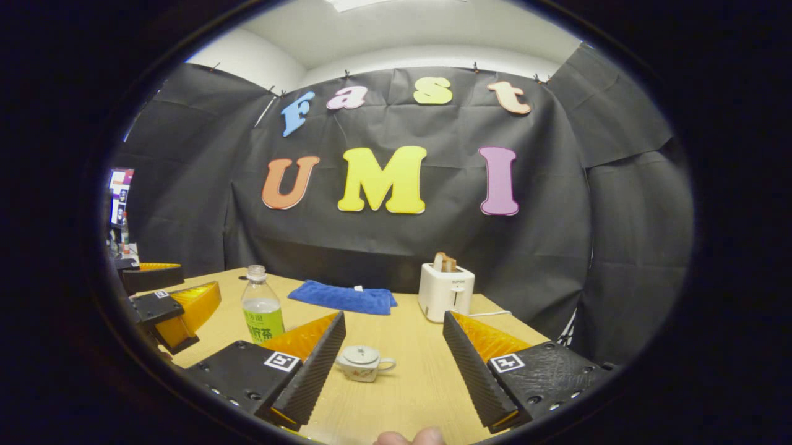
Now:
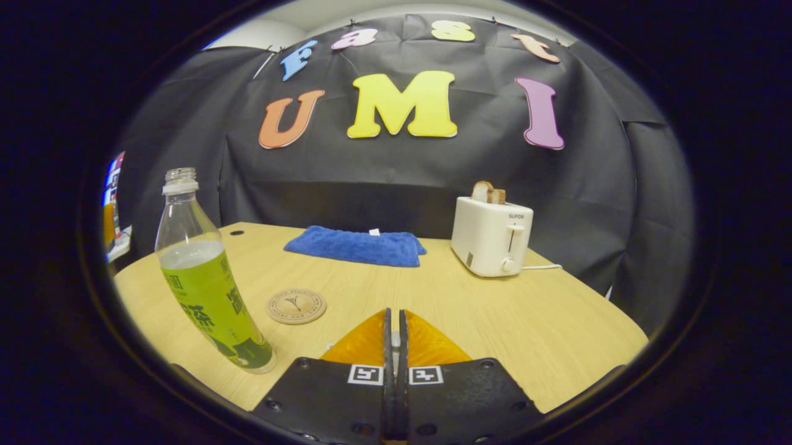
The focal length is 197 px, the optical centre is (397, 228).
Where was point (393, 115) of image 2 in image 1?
[374, 192]
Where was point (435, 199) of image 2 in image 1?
[409, 261]
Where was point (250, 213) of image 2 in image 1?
[251, 259]
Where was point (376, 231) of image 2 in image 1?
[360, 287]
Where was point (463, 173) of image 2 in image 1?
[429, 244]
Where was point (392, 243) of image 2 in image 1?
[371, 297]
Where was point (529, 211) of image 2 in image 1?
[471, 276]
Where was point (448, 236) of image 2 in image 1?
[416, 291]
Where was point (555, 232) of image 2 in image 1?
[511, 284]
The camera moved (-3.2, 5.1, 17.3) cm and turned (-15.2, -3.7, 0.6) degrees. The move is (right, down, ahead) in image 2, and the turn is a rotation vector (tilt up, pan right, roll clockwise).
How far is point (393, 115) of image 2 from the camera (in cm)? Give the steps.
In image 1: (374, 192)
Lens distortion: too large to triangulate
Depth ≈ 53.9 cm
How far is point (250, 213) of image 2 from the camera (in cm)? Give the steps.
In image 1: (251, 259)
Lens distortion: too large to triangulate
Depth ≈ 71.1 cm
